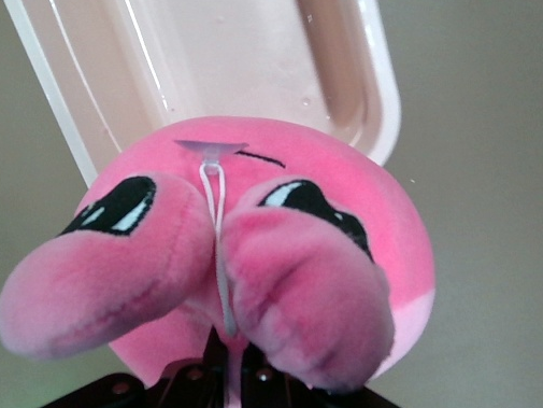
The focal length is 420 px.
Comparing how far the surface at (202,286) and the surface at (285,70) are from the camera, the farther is the surface at (285,70).
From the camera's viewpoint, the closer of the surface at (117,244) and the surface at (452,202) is the surface at (117,244).
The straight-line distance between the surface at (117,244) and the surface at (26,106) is 41.4 cm.
